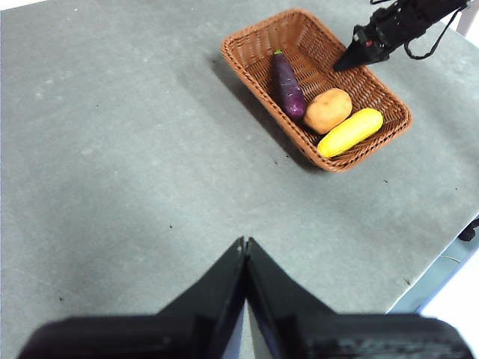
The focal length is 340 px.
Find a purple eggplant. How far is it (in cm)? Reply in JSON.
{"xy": [292, 97], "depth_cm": 54.5}
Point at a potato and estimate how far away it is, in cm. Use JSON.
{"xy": [331, 106], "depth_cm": 52.5}
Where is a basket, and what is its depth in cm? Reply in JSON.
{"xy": [311, 48], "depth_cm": 63.3}
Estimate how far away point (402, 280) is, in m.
0.464
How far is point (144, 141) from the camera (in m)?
0.520
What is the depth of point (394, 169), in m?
0.568
